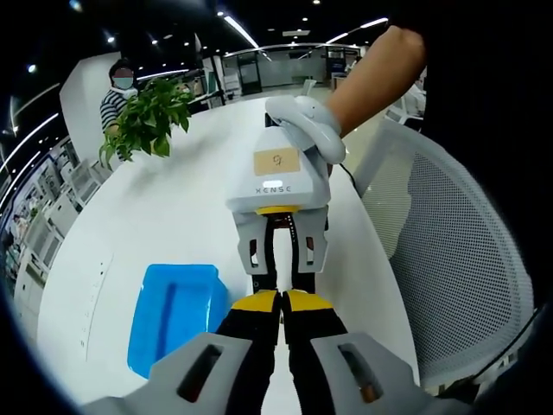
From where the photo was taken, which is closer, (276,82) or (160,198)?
(160,198)

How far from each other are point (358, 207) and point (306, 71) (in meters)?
6.16

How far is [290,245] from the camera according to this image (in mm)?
283

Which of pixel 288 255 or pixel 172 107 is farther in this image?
pixel 172 107

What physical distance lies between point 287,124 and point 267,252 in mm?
114

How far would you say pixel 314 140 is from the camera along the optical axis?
100 millimetres

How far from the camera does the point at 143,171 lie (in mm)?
628

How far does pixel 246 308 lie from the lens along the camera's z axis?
0.08 metres

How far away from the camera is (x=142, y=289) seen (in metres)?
0.18

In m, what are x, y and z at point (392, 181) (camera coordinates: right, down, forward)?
(0.211, -0.050, 0.294)

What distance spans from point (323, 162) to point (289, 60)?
6261 millimetres

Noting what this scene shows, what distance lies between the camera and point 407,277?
21.9cm

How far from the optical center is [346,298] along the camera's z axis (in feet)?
0.68

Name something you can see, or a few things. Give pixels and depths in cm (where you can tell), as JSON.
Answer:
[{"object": "mesh chair", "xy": [441, 259]}, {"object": "container", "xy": [177, 311], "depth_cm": 20.8}]

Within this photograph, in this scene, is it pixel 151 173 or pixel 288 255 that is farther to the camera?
pixel 151 173

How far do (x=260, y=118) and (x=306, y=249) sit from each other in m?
0.91

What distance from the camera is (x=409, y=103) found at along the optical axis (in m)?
1.27

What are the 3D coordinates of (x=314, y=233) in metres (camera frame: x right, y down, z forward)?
(0.030, 0.022, 0.161)
